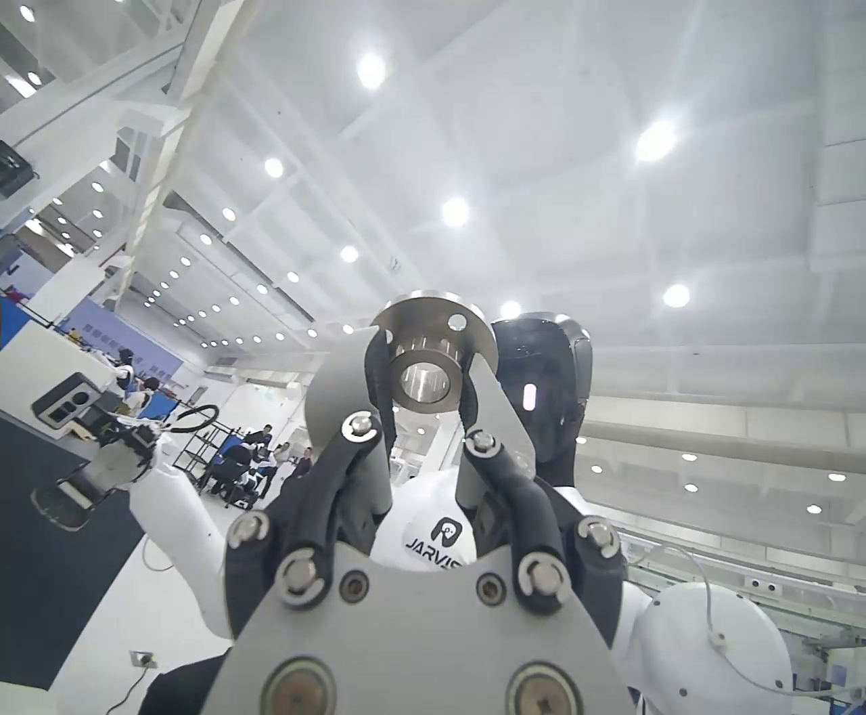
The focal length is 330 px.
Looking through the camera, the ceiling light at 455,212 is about 379 cm away.
